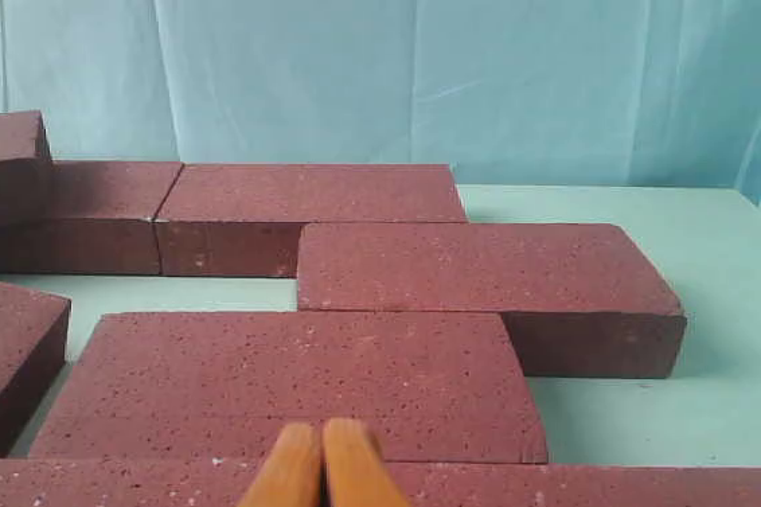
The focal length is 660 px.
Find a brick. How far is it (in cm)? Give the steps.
Location: (586, 308)
Edge pixels: (298, 298), (678, 301)
Size in pixels = √((678 - 298)² + (301 - 298)²) = 380 px
Actual size ≈ 23.0 cm
Depth = focal length × actual size / size in pixels = 660 × 23.0 / 380 = 39.9 cm
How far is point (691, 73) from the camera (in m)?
0.64
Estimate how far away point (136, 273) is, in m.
0.53
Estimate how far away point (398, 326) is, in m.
0.39
